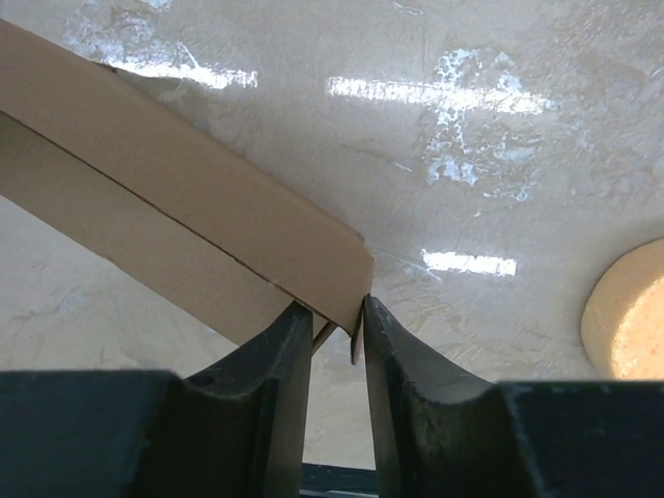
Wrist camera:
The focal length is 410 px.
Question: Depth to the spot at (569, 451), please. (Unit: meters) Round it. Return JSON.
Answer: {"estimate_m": 0.03}

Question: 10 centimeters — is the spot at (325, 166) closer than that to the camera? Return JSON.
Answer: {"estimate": false}

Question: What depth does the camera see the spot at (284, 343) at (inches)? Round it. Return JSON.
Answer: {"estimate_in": 4}

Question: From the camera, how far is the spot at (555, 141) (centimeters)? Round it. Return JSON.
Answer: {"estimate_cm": 23}

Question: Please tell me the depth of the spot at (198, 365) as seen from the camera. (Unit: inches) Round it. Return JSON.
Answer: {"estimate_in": 12}

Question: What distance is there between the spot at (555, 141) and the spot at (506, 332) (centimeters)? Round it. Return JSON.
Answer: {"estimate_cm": 12}

